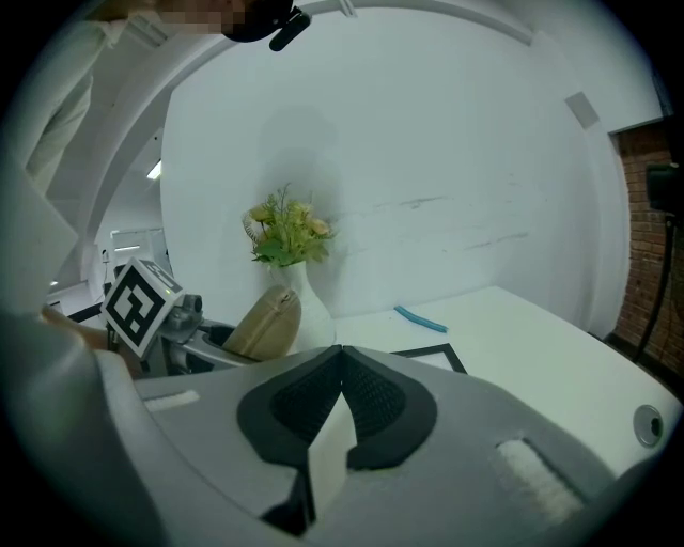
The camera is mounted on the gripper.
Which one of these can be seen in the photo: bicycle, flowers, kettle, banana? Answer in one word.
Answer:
Flowers
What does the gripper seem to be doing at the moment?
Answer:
Holding a thin, pale item
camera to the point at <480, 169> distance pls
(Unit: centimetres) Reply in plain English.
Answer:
33.2 cm or so.
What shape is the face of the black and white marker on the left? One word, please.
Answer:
Square
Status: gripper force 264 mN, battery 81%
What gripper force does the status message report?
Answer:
264 mN
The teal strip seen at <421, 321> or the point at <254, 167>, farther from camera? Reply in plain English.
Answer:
It would be the point at <254, 167>.
